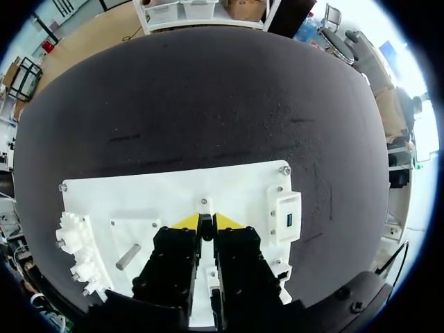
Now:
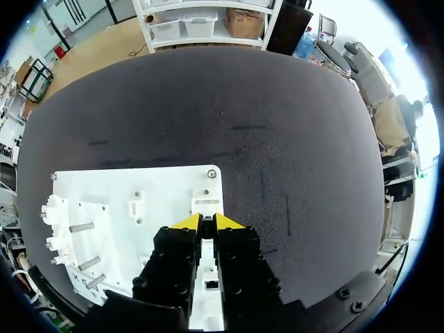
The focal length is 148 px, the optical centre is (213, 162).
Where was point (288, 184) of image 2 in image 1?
[331, 175]
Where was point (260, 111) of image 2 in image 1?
[308, 104]
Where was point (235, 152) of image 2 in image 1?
[295, 146]
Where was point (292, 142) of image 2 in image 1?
[333, 136]
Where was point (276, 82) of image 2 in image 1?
[314, 76]
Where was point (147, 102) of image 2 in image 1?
[189, 84]
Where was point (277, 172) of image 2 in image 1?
[325, 164]
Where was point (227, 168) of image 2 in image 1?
[290, 162]
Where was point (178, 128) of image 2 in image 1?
[238, 119]
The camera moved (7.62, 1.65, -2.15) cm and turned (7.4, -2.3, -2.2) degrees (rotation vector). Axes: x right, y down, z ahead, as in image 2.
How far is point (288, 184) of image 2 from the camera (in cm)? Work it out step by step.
Match in image 1: (331, 175)
Lens distortion: too large to triangulate
Depth ≈ 16.6 cm
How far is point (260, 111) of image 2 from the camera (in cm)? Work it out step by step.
Match in image 1: (308, 104)
Lens distortion: too large to triangulate
Depth ≈ 18.5 cm
